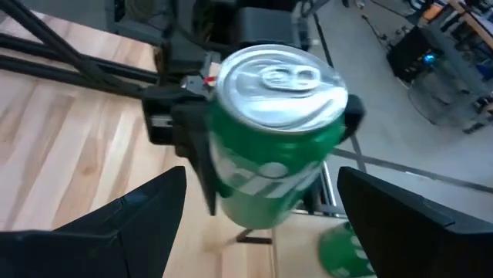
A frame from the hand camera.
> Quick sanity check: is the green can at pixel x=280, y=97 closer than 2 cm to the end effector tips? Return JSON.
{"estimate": false}
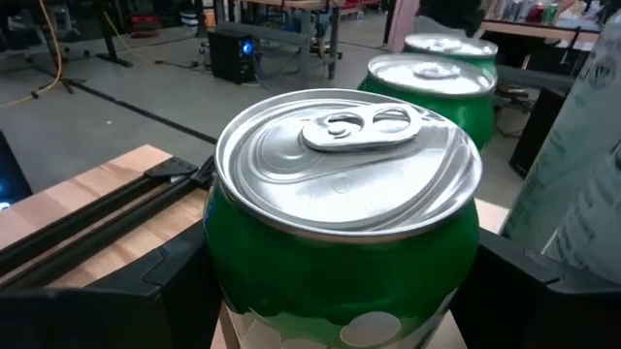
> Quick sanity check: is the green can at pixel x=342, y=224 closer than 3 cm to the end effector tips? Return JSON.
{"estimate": false}
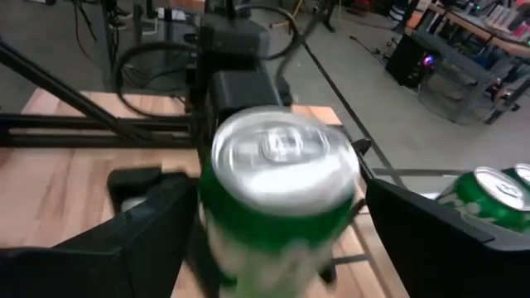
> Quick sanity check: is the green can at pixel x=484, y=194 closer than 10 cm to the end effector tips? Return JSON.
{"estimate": false}
